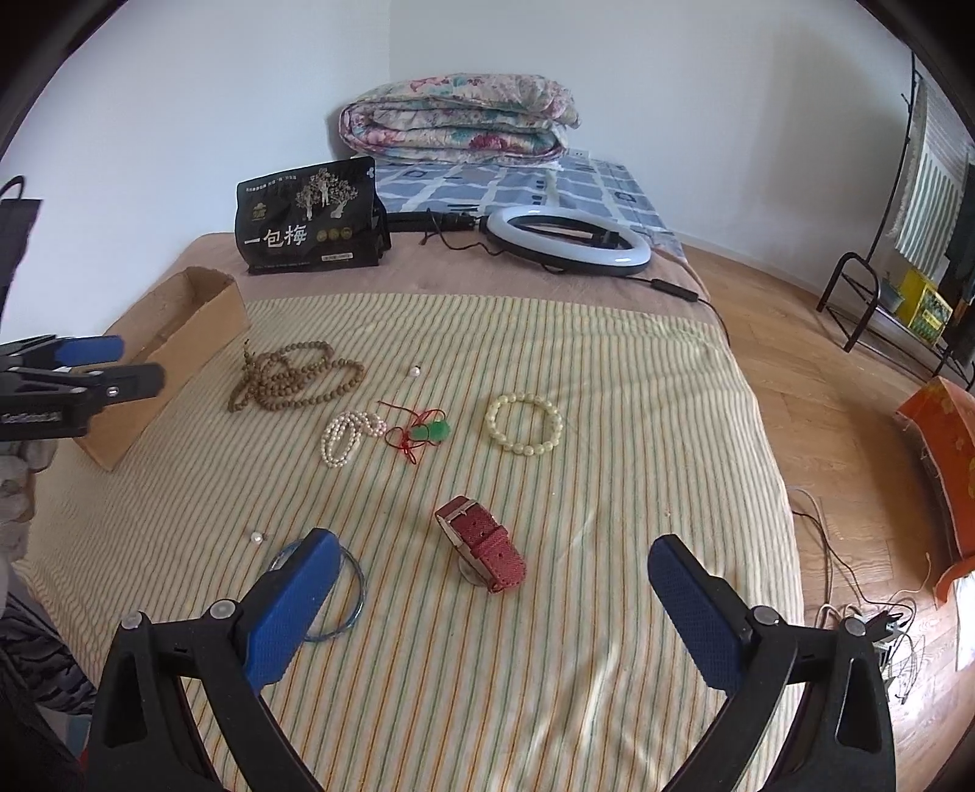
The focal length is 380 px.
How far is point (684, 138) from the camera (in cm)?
106.9
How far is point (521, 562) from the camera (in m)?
0.182
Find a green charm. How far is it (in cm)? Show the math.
Position in the image: (438, 430)
Opposite edges: (409, 431), (450, 431)
Apparent size = 450 - 409 = 41 px
Physical size ≈ 3.1 cm
Depth = focal length × physical size / apparent size = 380 × 3.1 / 41 = 28.7 cm
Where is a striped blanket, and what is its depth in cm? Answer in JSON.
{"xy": [563, 680], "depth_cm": 17.4}
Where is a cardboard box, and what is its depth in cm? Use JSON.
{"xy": [198, 328], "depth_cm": 29.8}
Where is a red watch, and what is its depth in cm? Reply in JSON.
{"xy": [482, 543], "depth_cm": 17.7}
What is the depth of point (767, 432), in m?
0.736
